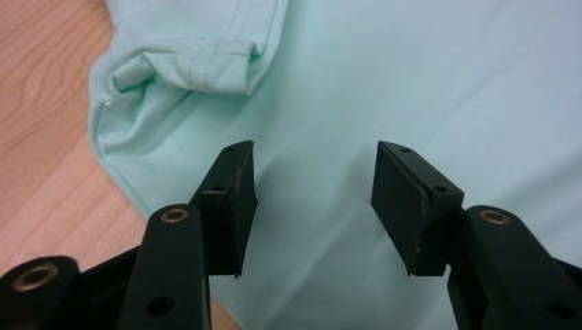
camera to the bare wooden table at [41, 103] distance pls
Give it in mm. 123 mm
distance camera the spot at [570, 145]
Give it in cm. 10 cm
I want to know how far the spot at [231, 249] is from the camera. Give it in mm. 73 mm
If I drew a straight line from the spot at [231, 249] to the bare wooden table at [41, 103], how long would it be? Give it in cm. 11 cm
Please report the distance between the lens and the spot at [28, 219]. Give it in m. 0.11 m
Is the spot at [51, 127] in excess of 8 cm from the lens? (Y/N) Y
